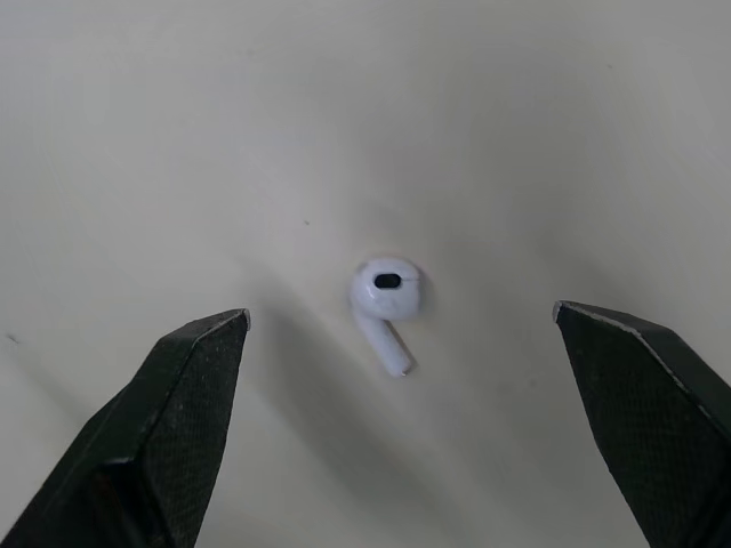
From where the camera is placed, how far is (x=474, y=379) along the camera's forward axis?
4.85 inches

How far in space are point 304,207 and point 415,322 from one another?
4.3 centimetres

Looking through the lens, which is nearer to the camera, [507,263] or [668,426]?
[668,426]

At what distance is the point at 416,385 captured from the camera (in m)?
0.125

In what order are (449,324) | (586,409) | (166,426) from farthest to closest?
(449,324) > (586,409) > (166,426)

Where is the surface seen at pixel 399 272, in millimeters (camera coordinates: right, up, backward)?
(8, 1, -117)

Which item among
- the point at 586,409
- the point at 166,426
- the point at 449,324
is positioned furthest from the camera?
the point at 449,324

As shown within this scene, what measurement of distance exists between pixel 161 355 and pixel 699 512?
0.264 feet

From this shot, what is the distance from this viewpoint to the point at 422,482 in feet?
0.429

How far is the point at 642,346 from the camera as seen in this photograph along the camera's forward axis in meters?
0.070

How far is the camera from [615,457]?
78mm

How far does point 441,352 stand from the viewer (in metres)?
0.123

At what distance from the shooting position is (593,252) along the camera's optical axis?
118 millimetres

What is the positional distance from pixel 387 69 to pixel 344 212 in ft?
0.121

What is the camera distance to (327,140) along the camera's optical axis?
11.3 cm

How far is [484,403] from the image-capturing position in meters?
0.124

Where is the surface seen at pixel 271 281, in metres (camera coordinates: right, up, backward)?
(-0.026, -0.002, -0.120)

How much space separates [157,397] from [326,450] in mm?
77

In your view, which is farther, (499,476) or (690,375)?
(499,476)

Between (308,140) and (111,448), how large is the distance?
81 mm

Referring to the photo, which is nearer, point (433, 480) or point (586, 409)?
point (586, 409)

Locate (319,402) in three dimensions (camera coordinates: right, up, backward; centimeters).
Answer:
(-1.4, -3.6, -12.6)

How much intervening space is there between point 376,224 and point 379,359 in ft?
0.122
